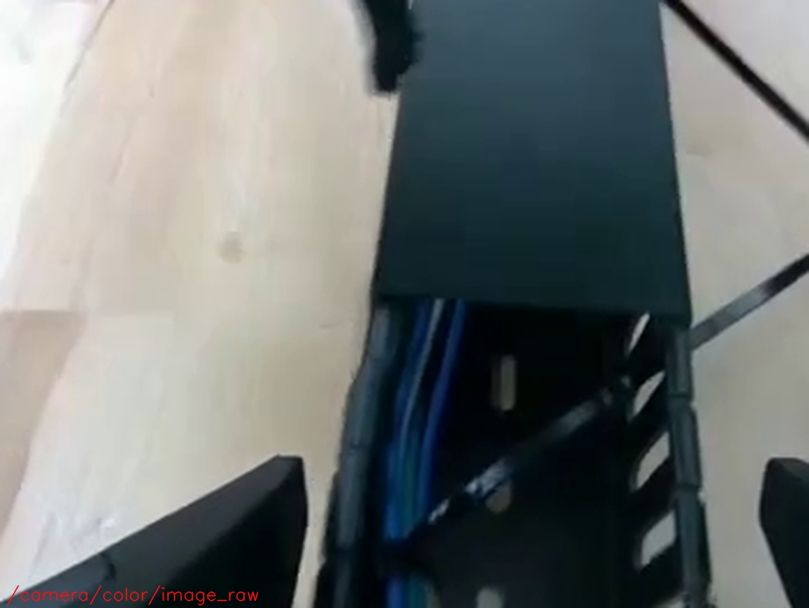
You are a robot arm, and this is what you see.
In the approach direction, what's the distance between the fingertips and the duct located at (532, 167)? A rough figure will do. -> About 3 cm.
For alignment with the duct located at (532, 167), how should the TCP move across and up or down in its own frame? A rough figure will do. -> The move is 0 cm to the left and 4 cm up.
